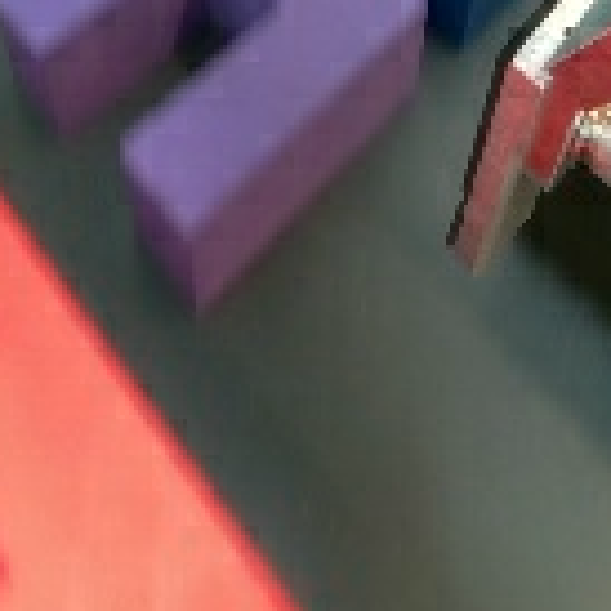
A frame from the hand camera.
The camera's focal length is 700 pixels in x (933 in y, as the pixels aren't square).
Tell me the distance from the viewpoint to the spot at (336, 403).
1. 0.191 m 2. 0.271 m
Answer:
1. 0.191 m
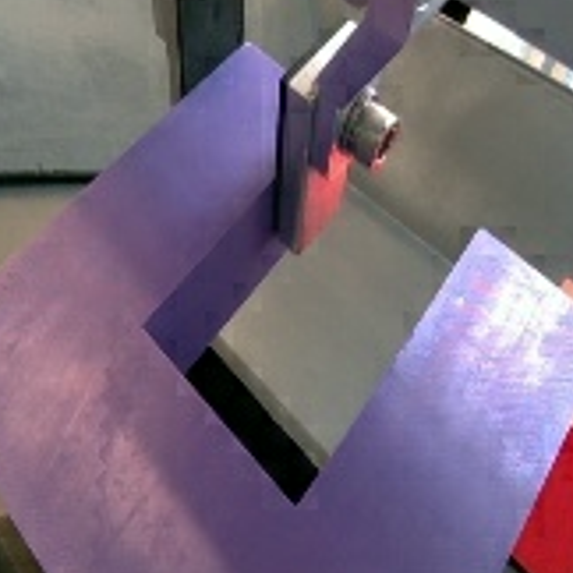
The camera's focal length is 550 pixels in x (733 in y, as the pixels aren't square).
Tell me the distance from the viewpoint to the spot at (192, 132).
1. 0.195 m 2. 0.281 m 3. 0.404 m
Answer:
1. 0.195 m
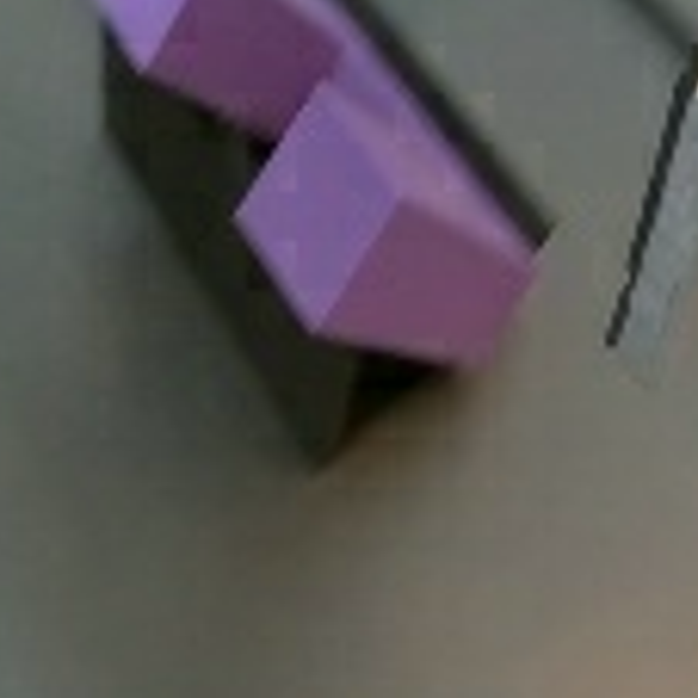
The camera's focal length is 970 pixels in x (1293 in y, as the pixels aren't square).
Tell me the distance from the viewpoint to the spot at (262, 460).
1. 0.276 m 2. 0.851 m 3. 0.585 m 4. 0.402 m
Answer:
1. 0.276 m
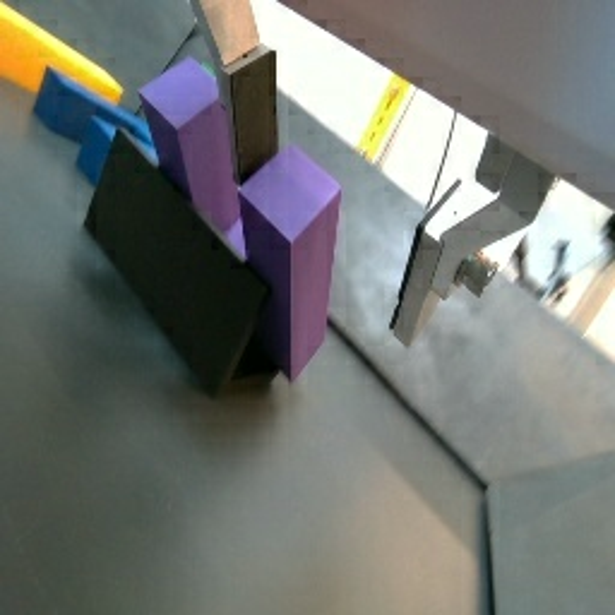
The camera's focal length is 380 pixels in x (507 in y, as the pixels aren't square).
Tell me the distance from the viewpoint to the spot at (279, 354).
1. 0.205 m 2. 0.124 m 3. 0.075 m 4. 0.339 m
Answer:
1. 0.205 m
